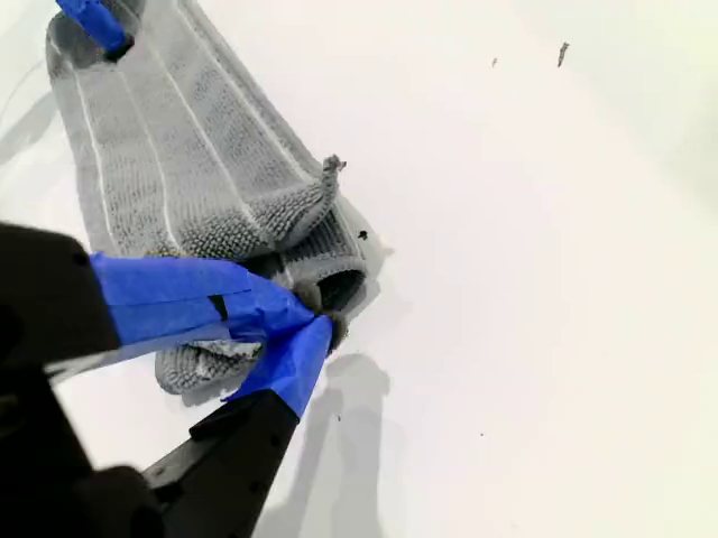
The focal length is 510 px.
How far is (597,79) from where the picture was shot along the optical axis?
5.66 inches

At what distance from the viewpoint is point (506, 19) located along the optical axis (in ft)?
0.54

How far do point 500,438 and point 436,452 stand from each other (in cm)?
1.8

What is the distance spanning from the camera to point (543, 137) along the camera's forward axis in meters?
0.15

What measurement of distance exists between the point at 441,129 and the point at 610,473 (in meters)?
0.11

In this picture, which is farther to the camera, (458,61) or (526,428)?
(458,61)

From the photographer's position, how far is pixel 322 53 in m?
0.20

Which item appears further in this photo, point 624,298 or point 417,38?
point 417,38

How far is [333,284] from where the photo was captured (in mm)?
160

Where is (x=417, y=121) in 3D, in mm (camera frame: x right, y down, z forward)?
(18, -49, 169)

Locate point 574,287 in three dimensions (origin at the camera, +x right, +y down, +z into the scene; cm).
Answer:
(5.5, 0.5, 13.1)

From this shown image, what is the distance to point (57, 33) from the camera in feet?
0.99

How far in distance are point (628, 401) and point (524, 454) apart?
0.03 meters

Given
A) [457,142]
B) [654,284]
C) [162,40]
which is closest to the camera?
[654,284]

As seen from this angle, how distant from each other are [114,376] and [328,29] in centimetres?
16.3

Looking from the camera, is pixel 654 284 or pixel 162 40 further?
pixel 162 40

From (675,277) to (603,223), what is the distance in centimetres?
2.2

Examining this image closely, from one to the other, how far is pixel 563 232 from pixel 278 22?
0.16 metres

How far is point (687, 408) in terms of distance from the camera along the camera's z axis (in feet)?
0.37

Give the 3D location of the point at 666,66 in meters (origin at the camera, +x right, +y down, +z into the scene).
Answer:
(0.081, -0.054, 0.135)

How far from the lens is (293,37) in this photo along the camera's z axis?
0.699 feet

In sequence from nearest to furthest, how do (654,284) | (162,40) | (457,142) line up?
1. (654,284)
2. (457,142)
3. (162,40)

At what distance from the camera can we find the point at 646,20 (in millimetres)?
141
